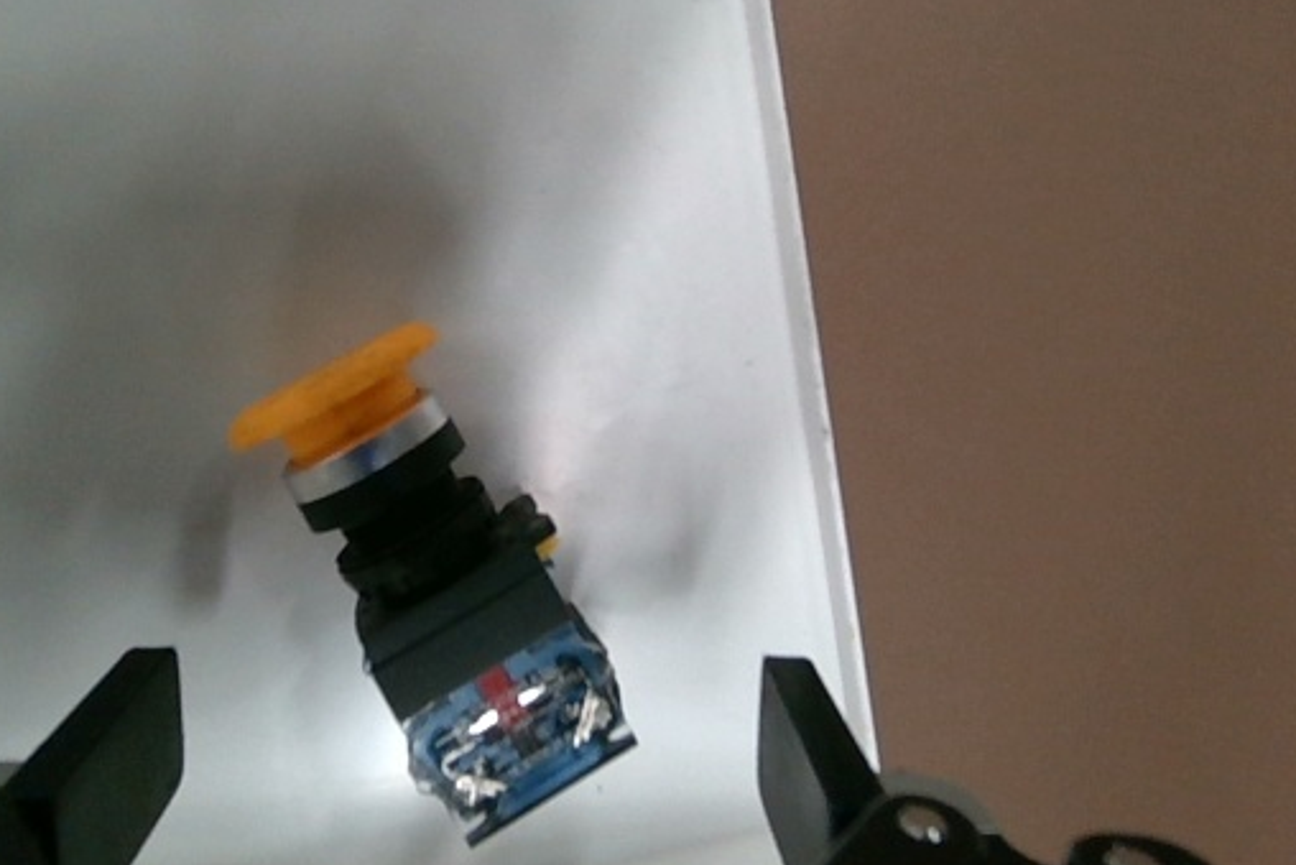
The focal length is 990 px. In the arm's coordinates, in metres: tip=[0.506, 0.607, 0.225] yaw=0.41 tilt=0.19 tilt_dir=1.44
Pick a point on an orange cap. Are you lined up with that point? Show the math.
Orange cap: pixel (338, 406)
Where the gripper would land: (479, 679)
Gap right in the picture: about -0.023 m
Gap up in the picture: about 0.046 m
Picture right, in the arm's axes = (cos(yaw), sin(yaw)) = (cos(0.41), sin(0.41)) = (0.917, 0.399)
Picture up, in the arm's axes = (-sin(yaw), cos(yaw)) = (-0.399, 0.917)
Move = gap right * picture right + gap up * picture up = -0.023 * (0.917, 0.399) + 0.046 * (-0.399, 0.917) = (-0.039, 0.033) m
Goal = tip + move = (0.506, 0.607) + (-0.039, 0.033) = (0.467, 0.640) m
Length of the move = sqrt((-0.039)^2 + 0.033^2) = 0.051 m
Lined up (within 0.02 m)? 0.051 >= 0.02, so no
